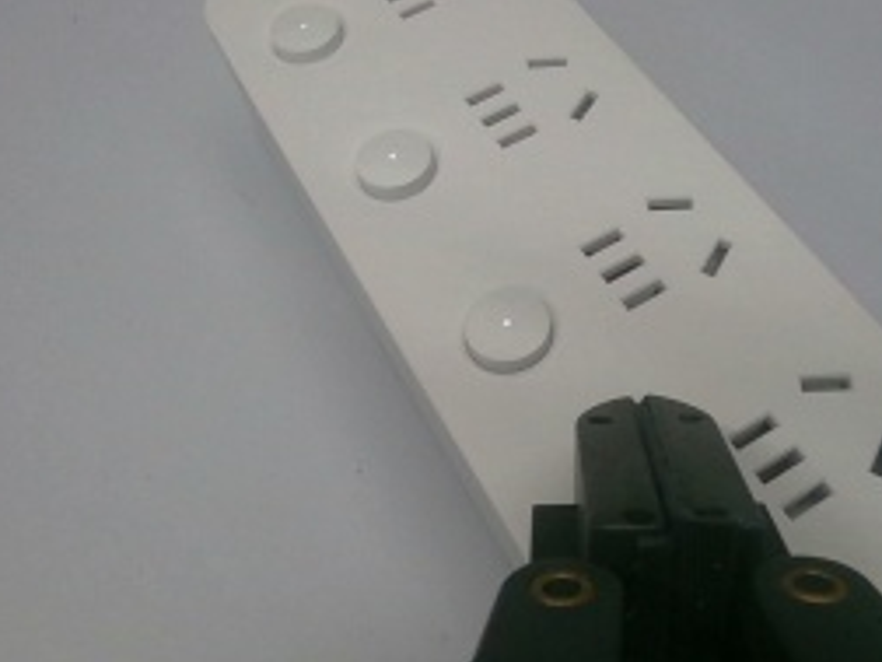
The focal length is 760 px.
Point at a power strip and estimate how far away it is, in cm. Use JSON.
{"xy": [579, 267], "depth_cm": 13.1}
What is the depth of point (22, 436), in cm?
15.7
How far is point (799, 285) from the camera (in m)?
0.127
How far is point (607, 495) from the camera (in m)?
0.080
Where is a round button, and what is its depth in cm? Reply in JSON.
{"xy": [509, 323], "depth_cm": 12.5}
